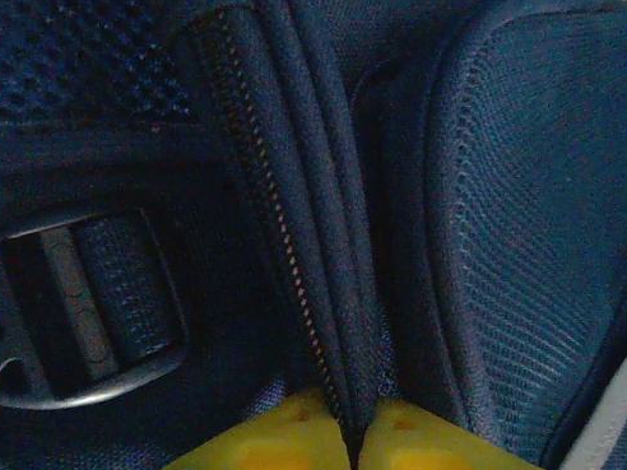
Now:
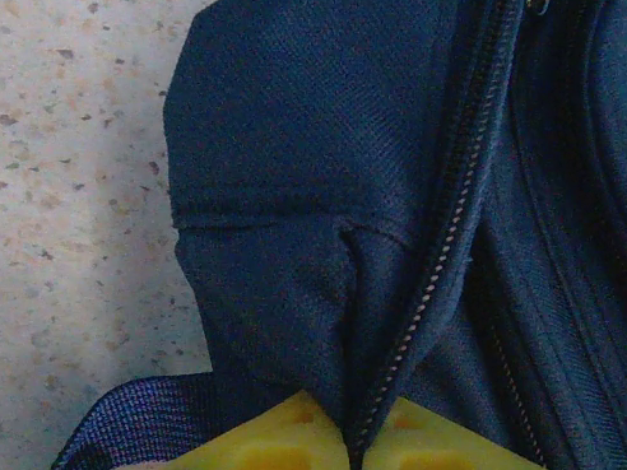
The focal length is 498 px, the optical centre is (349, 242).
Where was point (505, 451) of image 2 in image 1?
on the gripper
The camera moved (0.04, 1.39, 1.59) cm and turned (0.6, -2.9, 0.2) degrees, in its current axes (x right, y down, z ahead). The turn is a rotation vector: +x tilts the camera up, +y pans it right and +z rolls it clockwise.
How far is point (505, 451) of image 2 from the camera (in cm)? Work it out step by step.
In image 1: it moves with the camera, so can't triangulate
Depth ~ 7.0 cm
